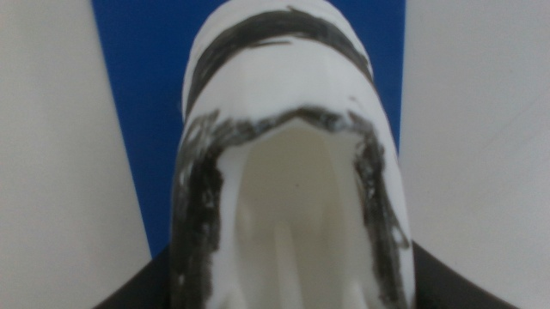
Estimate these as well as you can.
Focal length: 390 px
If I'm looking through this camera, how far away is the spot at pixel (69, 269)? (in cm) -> 19
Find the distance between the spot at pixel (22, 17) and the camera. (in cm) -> 15
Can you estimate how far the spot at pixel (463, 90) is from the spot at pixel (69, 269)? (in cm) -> 19
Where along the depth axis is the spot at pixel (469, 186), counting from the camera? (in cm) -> 16
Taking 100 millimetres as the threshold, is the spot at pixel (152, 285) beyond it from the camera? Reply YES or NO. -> NO
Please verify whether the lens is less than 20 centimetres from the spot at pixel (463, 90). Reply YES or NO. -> YES
